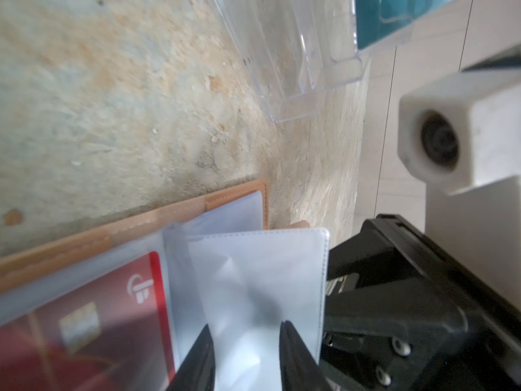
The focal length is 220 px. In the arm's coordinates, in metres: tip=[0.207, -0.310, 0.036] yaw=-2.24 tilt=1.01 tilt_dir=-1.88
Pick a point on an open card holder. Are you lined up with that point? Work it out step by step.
Open card holder: pixel (135, 222)
Where the gripper would land if it went straight down: (195, 310)
Gap right in the picture ~ -0.028 m
Gap up in the picture ~ 0.048 m
Picture right, in the arm's axes = (cos(yaw), sin(yaw)) = (cos(-2.24), sin(-2.24)) = (-0.620, -0.784)
Picture up, in the arm's axes = (-sin(yaw), cos(yaw)) = (0.784, -0.620)
Move = gap right * picture right + gap up * picture up = -0.028 * (-0.620, -0.784) + 0.048 * (0.784, -0.620) = (0.055, -0.008) m
Target = tip + move = (0.207, -0.310) + (0.055, -0.008) = (0.262, -0.318) m
Distance to move = sqrt(0.055**2 + (-0.008)**2) = 0.056 m
Lined up (within 0.02 m)? 0.056 >= 0.02, so no
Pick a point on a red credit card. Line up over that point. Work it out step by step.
Red credit card: pixel (88, 314)
Where the gripper would land if it went straight down: (195, 310)
Gap right in the picture ~ -0.046 m
Gap up in the picture ~ 0.024 m
Picture right, in the arm's axes = (cos(yaw), sin(yaw)) = (cos(-2.24), sin(-2.24)) = (-0.620, -0.784)
Picture up, in the arm's axes = (-sin(yaw), cos(yaw)) = (0.784, -0.620)
Move = gap right * picture right + gap up * picture up = -0.046 * (-0.620, -0.784) + 0.024 * (0.784, -0.620) = (0.047, 0.021) m
Target = tip + move = (0.207, -0.310) + (0.047, 0.021) = (0.254, -0.289) m
Distance to move = sqrt(0.047**2 + 0.021**2) = 0.051 m
Lined up already (within 0.02 m)? 0.051 >= 0.02, so no
